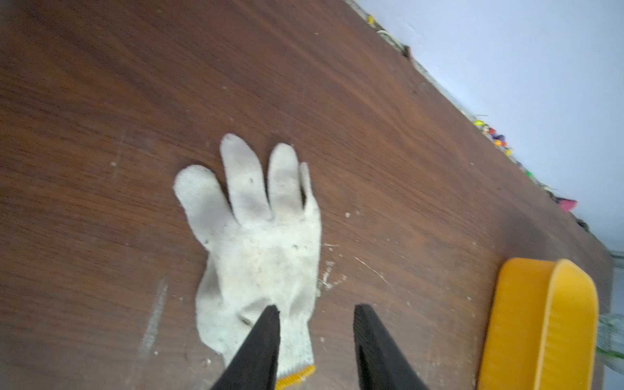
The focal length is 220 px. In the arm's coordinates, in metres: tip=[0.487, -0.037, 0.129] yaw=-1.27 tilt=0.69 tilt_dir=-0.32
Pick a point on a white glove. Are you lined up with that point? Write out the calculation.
White glove: pixel (257, 250)
Going straight down, the gripper lands at: (262, 264)
Offset right in the picture ≈ -0.006 m
Offset up in the picture ≈ 0.012 m
Picture right, in the arm's axes = (cos(yaw), sin(yaw)) = (cos(-1.27), sin(-1.27)) = (0.296, -0.955)
Picture up, in the arm's axes = (-sin(yaw), cos(yaw)) = (0.955, 0.296)
Move = offset right × picture right + offset up × picture up = -0.006 × (0.296, -0.955) + 0.012 × (0.955, 0.296) = (0.010, 0.009) m
New position = tip + move = (0.487, -0.037) + (0.010, 0.009) = (0.497, -0.028) m
Distance to move = √(0.010² + 0.009²) = 0.013 m
Lined up (within 0.02 m)? 0.013 < 0.02, so yes
